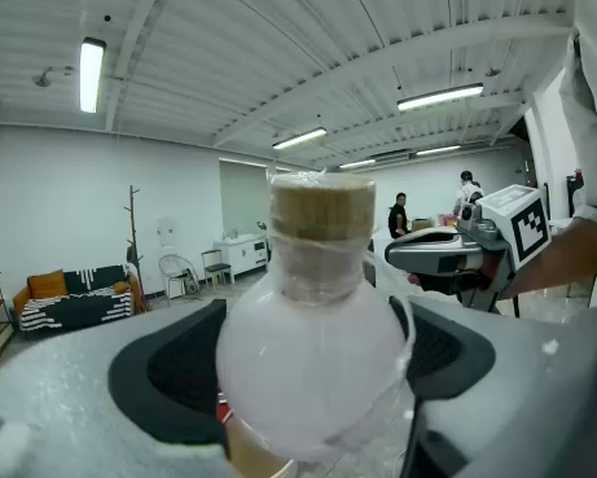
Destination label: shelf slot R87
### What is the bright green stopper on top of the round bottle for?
The stopper is brown rather than bright green, and it closes the top of the bottle.

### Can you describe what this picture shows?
A gripper holds a round, pale bottle with a stopper in a white-walled room with a couch, chairs, ceiling lights and people in the background.

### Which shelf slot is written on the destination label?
The label says shelf slot R87.

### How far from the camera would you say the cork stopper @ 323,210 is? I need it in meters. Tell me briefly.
Estimated at 0.07m.

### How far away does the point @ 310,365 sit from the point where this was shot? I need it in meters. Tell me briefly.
I'd estimate 0.08m.

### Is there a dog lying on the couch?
No, there is no dog on the couch.

